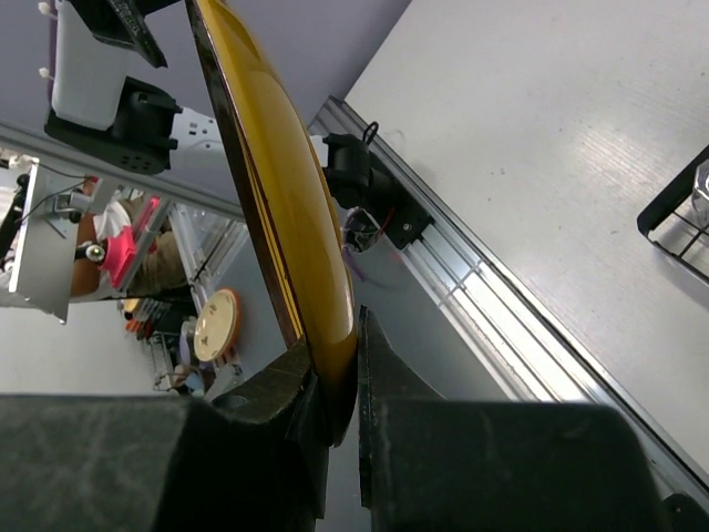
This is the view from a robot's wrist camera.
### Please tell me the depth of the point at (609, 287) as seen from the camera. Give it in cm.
The camera is 46.0 cm from the point at (609, 287).

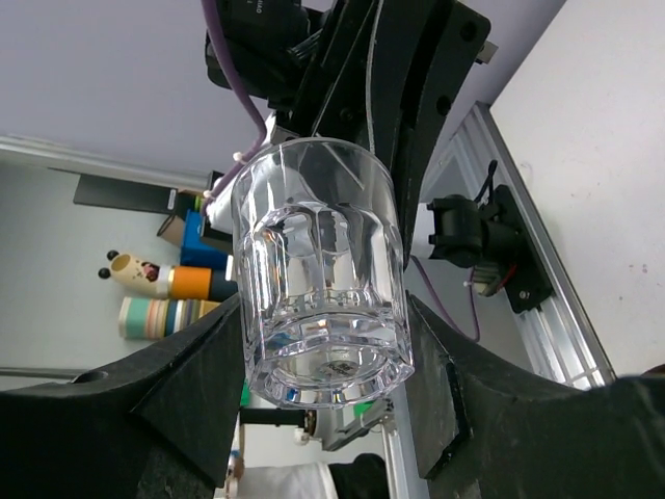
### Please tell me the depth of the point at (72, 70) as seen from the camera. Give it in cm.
The camera is 64.1 cm from the point at (72, 70).

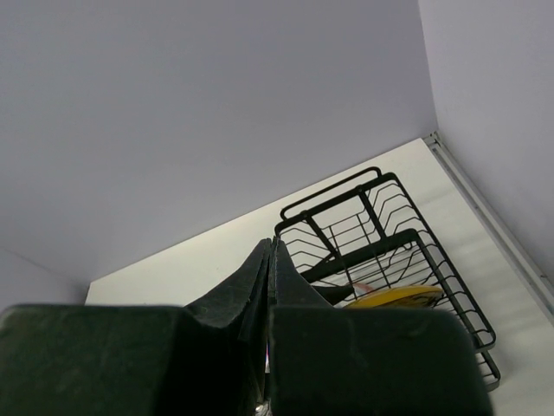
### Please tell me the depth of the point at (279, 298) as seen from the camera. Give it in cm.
The camera is 8.3 cm from the point at (279, 298).

